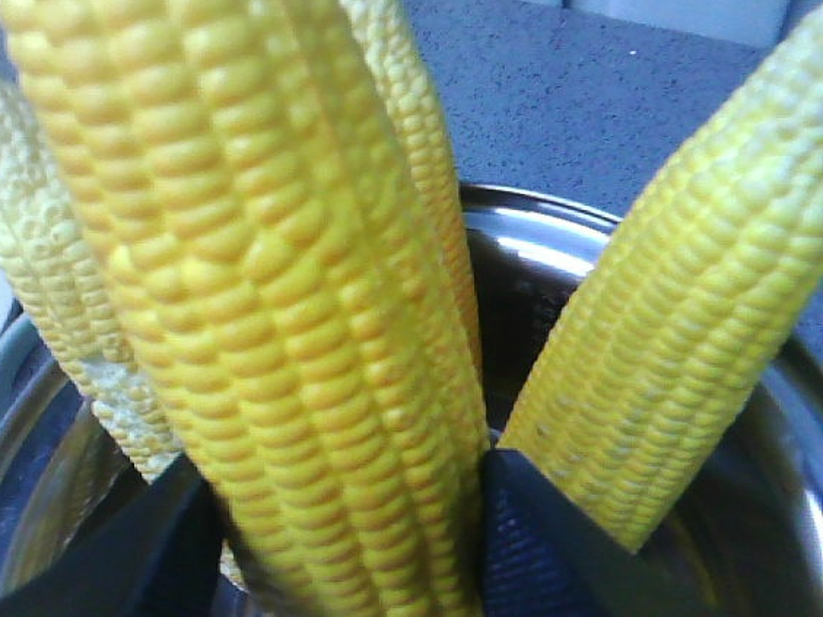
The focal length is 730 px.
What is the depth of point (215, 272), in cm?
8.9
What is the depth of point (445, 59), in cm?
52.6
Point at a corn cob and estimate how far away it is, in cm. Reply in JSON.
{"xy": [663, 343], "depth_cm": 12.9}
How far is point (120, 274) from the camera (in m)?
0.09
